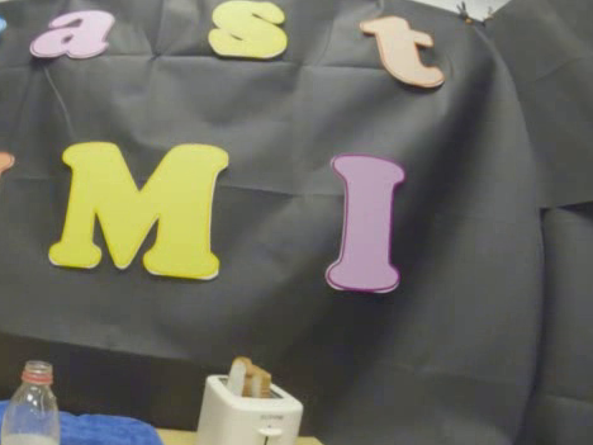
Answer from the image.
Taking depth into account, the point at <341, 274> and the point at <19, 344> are 67 cm apart.
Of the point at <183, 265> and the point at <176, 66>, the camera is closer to the point at <183, 265>.
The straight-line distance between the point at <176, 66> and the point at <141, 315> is 67 cm.
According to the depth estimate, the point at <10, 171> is 77 cm from the camera.
